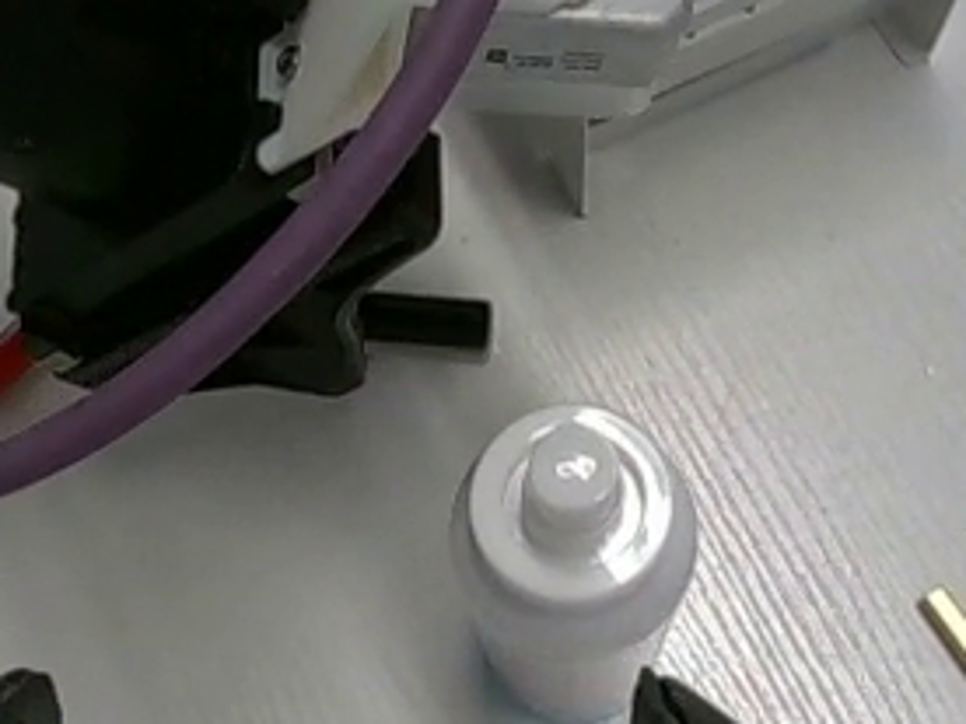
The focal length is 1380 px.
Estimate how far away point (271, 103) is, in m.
0.231
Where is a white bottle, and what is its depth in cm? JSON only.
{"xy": [575, 515], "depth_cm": 21.5}
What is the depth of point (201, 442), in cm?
38.1
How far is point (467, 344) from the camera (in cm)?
37.0
